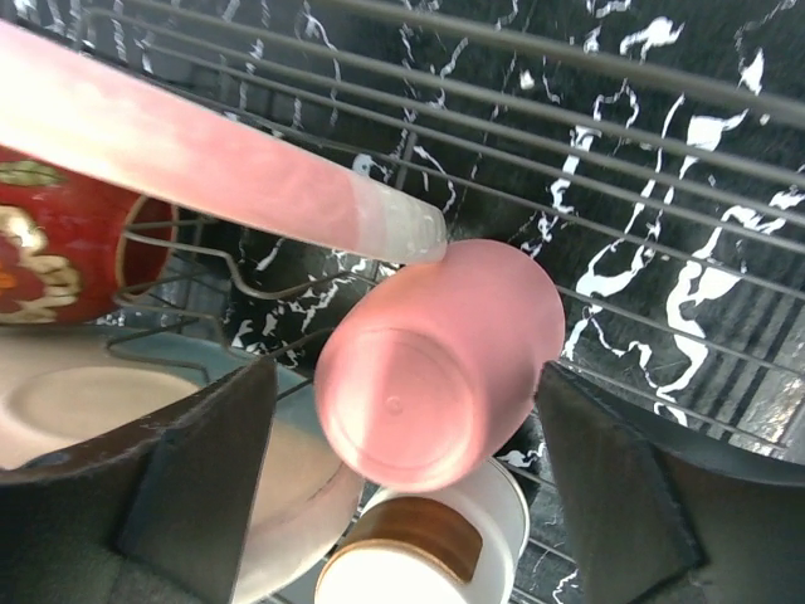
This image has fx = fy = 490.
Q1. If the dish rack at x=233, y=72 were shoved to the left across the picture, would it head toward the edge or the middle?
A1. The edge.

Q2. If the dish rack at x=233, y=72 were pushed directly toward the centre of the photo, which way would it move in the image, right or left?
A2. Right.

